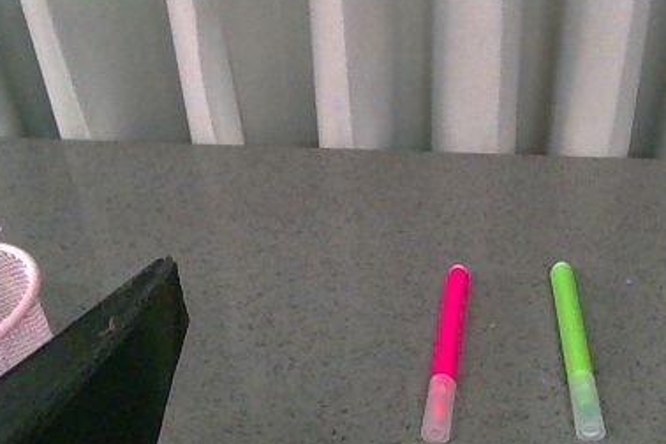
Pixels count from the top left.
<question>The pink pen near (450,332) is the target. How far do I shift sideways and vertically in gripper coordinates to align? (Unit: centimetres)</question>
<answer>right: 2.1 centimetres, down: 26.3 centimetres</answer>
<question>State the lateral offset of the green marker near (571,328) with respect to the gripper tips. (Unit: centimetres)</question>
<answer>right: 9.8 centimetres</answer>
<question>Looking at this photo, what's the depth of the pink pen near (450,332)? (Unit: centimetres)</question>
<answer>~43.9 centimetres</answer>
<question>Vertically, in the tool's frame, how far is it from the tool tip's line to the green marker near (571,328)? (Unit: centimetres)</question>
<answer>down: 26.3 centimetres</answer>
